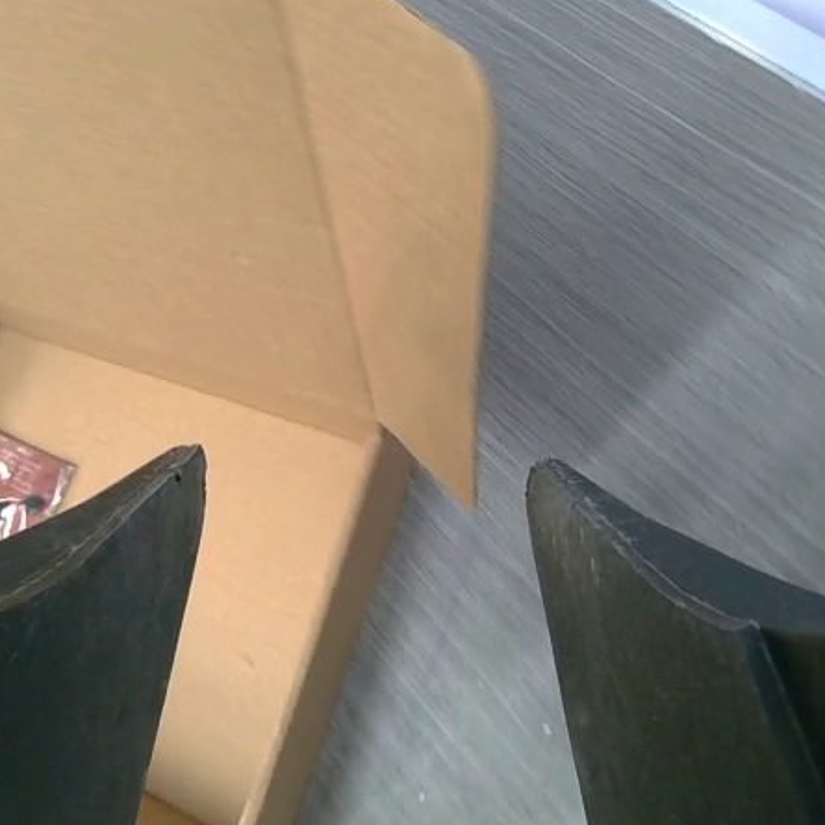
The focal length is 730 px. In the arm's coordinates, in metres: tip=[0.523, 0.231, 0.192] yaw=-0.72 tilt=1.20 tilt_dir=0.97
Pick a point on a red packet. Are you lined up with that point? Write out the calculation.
Red packet: at (10, 486)
Where the gripper would land, going straight down: (491, 541)
Gap right in the picture ≈ -0.259 m
Gap up in the picture ≈ 0.034 m
Picture right, in the arm's axes = (cos(yaw), sin(yaw)) = (cos(-0.72), sin(-0.72)) = (0.752, -0.659)
Picture up, in the arm's axes = (-sin(yaw), cos(yaw)) = (0.659, 0.752)
Move = gap right · picture right + gap up · picture up = -0.259 · (0.752, -0.659) + 0.034 · (0.659, 0.752) = (-0.172, 0.196) m
Target = tip + move = (0.523, 0.231) + (-0.172, 0.196) = (0.351, 0.427) m
Distance to move = √((-0.172)² + 0.196²) = 0.261 m
Lined up (within 0.02 m)? 0.261 ≥ 0.02, so no
